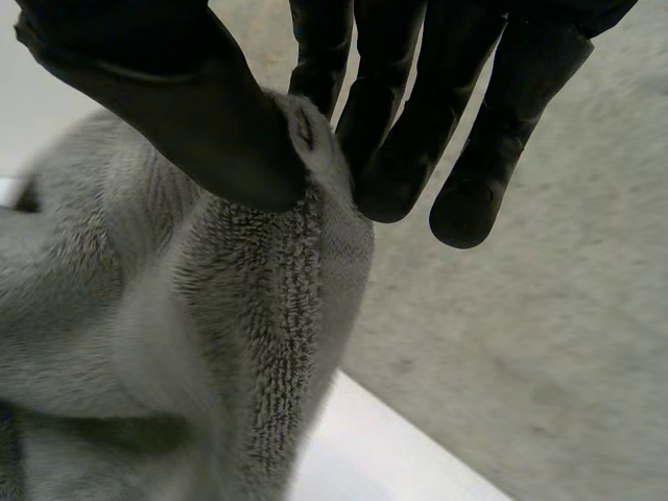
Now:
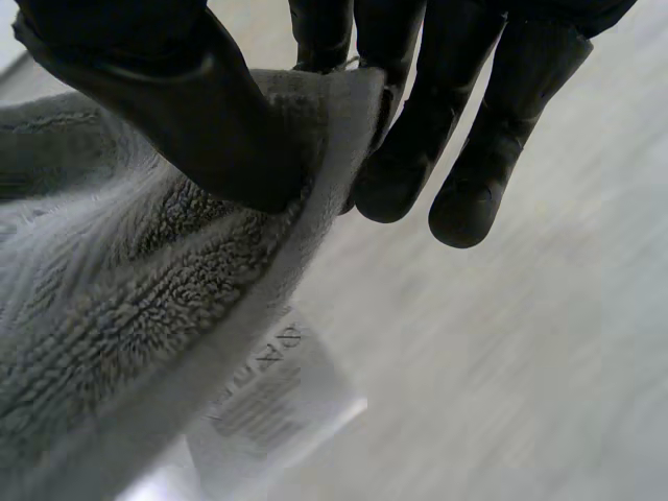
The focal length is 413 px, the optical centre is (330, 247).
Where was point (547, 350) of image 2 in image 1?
[652, 202]
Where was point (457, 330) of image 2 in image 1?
[560, 208]
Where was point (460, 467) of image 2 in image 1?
[589, 319]
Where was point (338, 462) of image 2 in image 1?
[482, 339]
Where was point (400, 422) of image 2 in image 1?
[527, 296]
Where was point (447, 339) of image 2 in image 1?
[552, 218]
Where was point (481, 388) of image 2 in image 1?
[594, 251]
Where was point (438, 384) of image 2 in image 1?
[553, 258]
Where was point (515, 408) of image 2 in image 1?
[630, 260]
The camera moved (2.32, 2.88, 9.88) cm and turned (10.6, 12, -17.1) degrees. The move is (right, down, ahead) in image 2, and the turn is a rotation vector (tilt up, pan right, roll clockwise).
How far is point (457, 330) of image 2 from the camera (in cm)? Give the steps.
Match in image 1: (560, 208)
Lens distortion: small
With the camera's turn undone = (560, 208) rotated by (-10.6, -12, 17.1) degrees = (451, 336)
Parallax in x = 451 - 457 = -6 px, too small to triangulate
Depth: about 49.4 cm
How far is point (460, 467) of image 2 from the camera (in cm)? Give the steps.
Match in image 1: (589, 319)
Lens distortion: small
With the camera's turn undone = (589, 319) rotated by (-10.6, -12, 17.1) degrees = (453, 449)
Parallax in y = 449 - 467 = -18 px
Pixels from centre = 449 - 247 = 202 px
Depth = (focal length * move down - pixels from centre * move ahead) / parallax = (413 * 2.88 - 202 * 9.88) / (-18) = (1189.44 - 1995.76) / (-18) = -806.32 / (-18) = 44.8 cm
